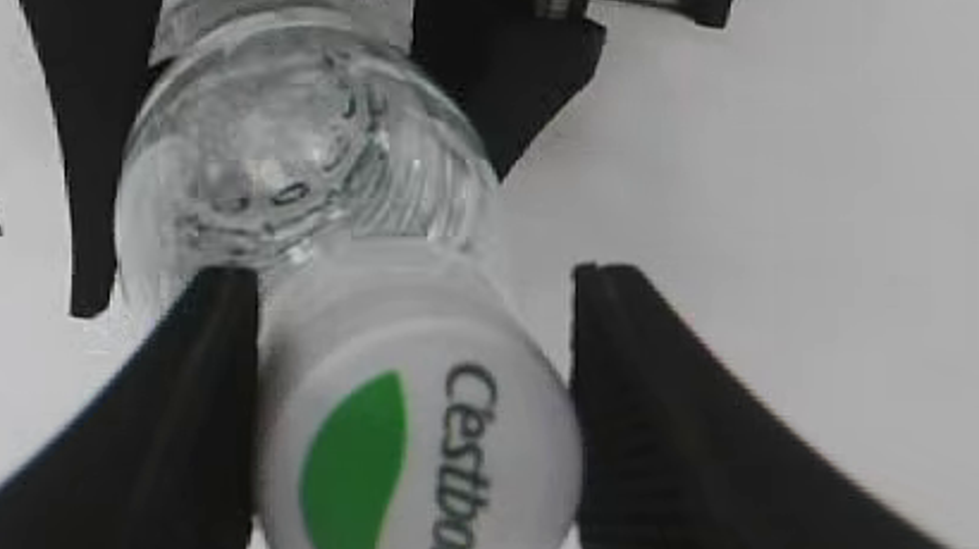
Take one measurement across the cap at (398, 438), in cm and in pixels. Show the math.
Real size ≈ 2.9 cm
Opposite edges: (259, 438), (579, 438)
Size in the image = 579 − 259 = 320 px
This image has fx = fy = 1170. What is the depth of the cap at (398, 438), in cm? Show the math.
Distance from the camera = focal length × real size / size in the image = 1170 × 2.9 / 320 = 10.6 cm
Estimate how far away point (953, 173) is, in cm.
30.5
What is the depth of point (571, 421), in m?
0.107
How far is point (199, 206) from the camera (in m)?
0.161
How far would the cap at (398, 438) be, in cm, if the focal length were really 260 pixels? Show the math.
Distance from the camera = focal length × real size / size in the image = 260 × 2.9 / 320 = 2.4 cm
